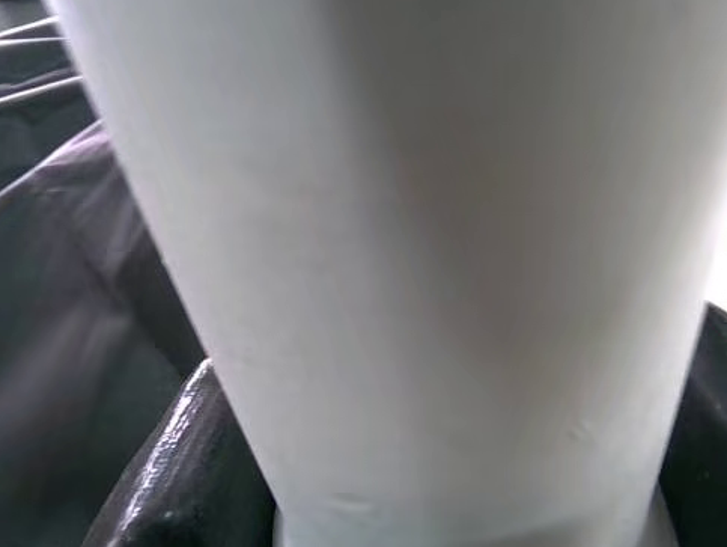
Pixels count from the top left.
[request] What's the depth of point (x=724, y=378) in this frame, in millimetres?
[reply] Around 59 millimetres
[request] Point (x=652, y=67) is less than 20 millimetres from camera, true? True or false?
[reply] False
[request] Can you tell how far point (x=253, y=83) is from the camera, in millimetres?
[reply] Around 45 millimetres
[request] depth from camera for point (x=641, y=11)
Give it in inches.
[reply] Around 1.6 inches
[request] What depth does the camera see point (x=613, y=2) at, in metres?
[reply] Around 0.041 metres
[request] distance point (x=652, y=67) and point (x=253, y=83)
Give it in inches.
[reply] Around 1.2 inches
